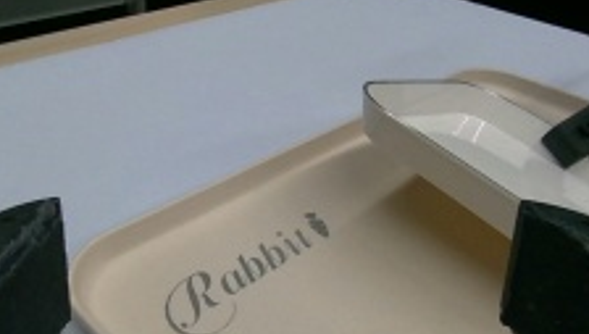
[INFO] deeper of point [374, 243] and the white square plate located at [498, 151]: white square plate located at [498, 151]
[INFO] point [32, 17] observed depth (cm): 180.9
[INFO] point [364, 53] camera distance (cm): 50.7
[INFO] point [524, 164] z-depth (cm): 35.6
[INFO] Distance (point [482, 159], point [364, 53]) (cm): 18.8
